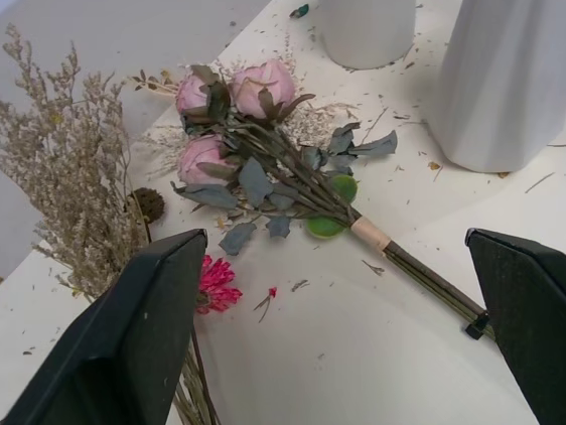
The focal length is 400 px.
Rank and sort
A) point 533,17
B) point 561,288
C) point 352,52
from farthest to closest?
point 352,52, point 533,17, point 561,288

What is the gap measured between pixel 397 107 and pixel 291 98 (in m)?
0.09

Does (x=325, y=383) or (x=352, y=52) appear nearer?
(x=325, y=383)

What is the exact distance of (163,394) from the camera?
7.3 cm

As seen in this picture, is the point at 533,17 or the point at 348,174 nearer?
the point at 533,17

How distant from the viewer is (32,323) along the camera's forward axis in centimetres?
29.3

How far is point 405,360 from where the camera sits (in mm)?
214

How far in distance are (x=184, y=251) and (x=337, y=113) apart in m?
0.25

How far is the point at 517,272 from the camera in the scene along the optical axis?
8.0cm

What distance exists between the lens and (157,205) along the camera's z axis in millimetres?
292

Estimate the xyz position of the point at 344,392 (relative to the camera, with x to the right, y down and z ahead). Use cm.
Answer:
(3.4, 9.8, 21.5)

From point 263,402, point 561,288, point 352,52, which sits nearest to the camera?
point 561,288

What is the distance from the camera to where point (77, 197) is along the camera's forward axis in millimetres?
215

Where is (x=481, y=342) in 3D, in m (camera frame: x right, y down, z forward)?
(0.106, 0.070, 0.207)

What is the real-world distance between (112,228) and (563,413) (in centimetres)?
20.9

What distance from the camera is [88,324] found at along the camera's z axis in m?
0.07

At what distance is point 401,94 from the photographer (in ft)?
1.01

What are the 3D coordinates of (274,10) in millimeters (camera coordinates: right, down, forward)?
(-9, -209, 409)

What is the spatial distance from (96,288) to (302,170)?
140mm

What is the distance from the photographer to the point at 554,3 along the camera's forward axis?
0.16m

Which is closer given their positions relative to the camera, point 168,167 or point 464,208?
point 464,208

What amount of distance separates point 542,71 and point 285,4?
0.956ft

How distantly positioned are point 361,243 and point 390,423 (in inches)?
4.12
